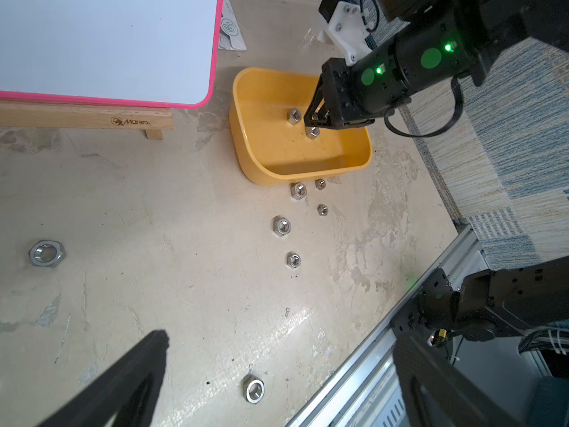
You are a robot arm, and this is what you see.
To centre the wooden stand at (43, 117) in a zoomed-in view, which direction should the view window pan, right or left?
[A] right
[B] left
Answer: [B]
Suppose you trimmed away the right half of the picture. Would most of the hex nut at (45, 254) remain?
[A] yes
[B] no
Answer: [A]
